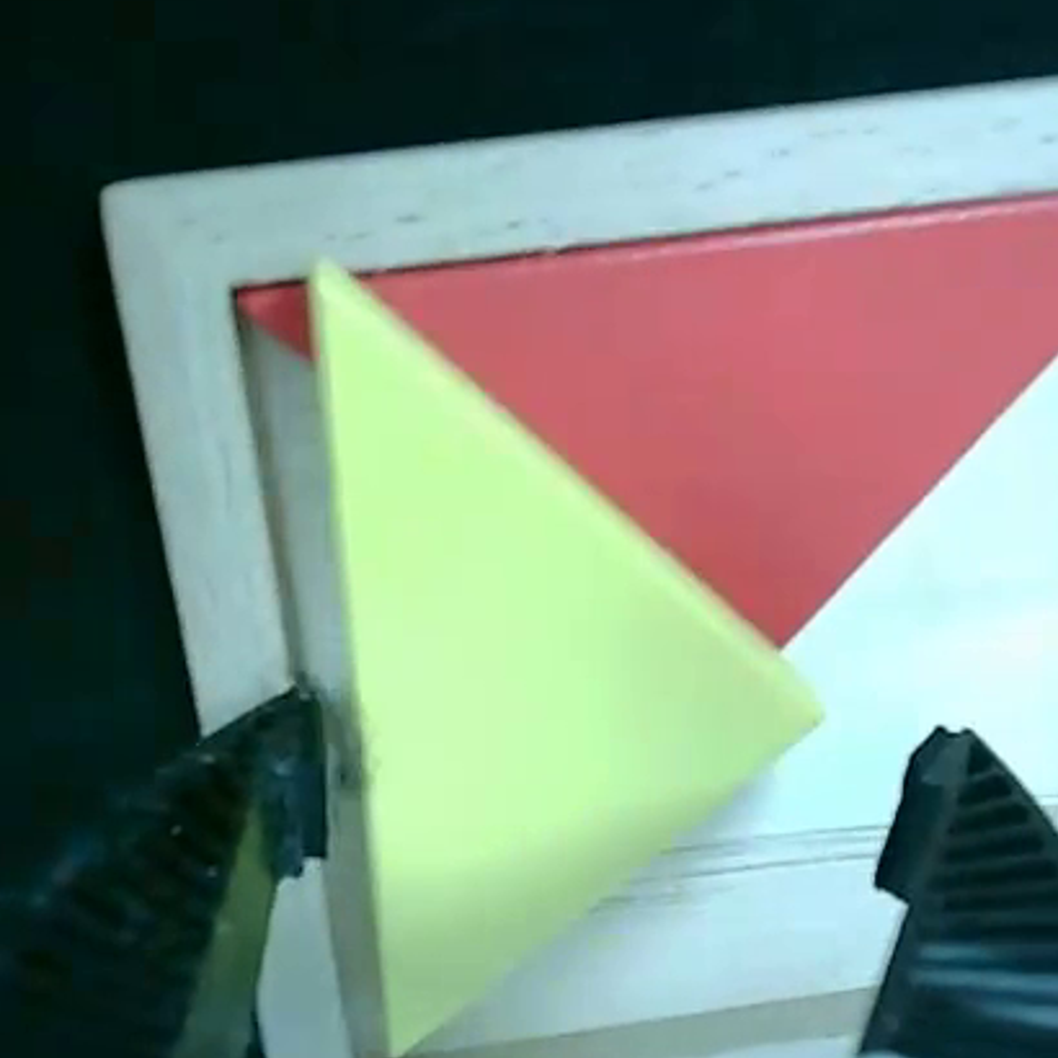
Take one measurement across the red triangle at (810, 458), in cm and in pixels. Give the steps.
Real size ≈ 4.5 cm
Opposite edges: (783, 226), (827, 601)
Size in the image = √((827 - 783)² + (601 - 226)²) = 378 px
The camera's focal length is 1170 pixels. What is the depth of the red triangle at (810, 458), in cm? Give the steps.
Depth = focal length · real size / size in the image = 1170 · 4.5 / 378 = 13.9 cm
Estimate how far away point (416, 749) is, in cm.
13.2
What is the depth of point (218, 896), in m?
0.10
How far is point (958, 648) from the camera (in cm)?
14.8
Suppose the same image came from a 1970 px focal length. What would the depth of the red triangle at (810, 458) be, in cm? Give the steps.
Depth = focal length · real size / size in the image = 1970 · 4.5 / 378 = 23.5 cm
